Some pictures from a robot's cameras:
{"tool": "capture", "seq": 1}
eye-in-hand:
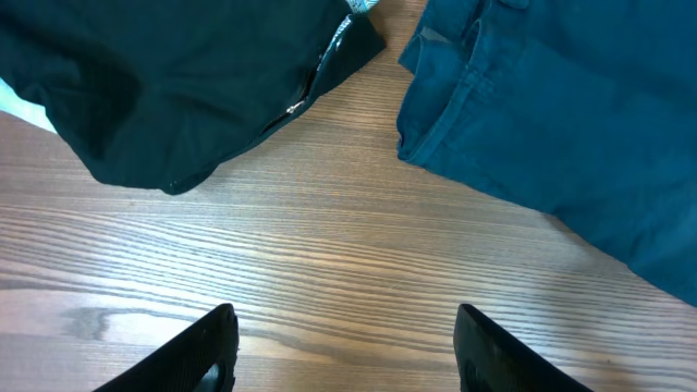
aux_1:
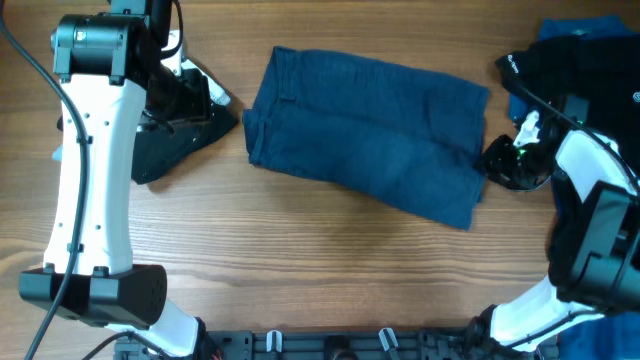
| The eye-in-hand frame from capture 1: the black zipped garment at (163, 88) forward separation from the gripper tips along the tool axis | 203 millimeters |
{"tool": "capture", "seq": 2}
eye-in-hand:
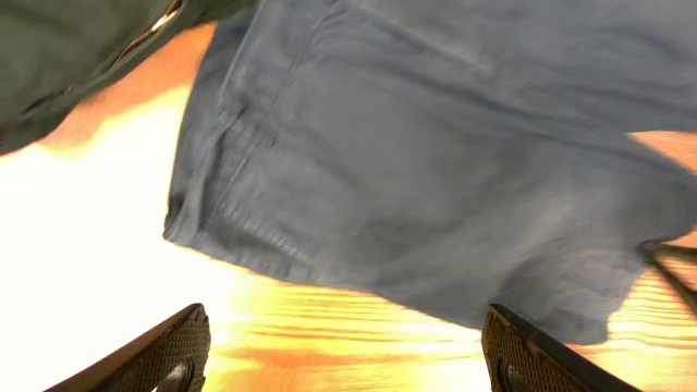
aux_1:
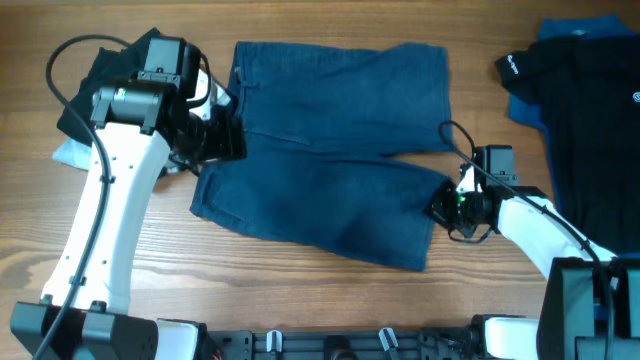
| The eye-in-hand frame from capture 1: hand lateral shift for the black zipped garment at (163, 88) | 140 millimeters left |
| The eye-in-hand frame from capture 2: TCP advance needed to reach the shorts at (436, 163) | 217 millimeters |
